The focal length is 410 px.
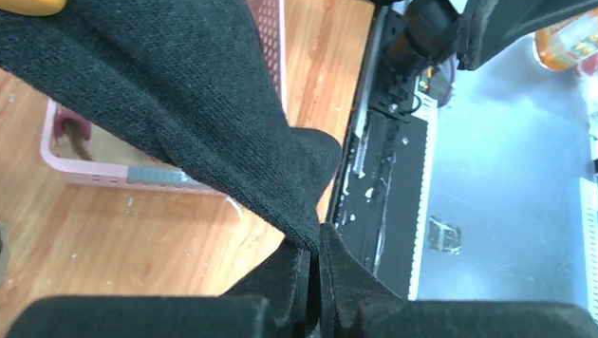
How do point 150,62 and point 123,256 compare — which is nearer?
point 150,62

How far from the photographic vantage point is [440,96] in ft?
2.148

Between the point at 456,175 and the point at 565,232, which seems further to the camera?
the point at 565,232

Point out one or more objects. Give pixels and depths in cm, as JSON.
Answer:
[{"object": "black sock", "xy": [176, 68], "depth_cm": 9.9}]

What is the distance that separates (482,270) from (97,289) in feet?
1.595

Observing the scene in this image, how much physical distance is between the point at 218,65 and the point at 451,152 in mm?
576

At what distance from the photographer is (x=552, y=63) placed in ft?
2.614

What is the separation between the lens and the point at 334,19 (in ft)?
2.045

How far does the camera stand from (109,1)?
0.290ft

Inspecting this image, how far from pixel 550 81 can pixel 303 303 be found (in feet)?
2.992

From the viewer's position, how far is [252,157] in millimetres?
114

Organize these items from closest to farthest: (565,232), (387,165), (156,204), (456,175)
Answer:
1. (156,204)
2. (387,165)
3. (456,175)
4. (565,232)

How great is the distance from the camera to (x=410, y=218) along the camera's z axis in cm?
54.8

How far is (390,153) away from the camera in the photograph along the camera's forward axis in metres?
0.574

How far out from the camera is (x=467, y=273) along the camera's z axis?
55.5 centimetres

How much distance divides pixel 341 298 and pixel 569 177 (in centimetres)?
81.0

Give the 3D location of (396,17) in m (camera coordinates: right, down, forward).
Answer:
(0.160, -0.249, 0.669)

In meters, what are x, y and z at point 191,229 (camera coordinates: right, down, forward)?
(-0.113, 0.064, 0.437)
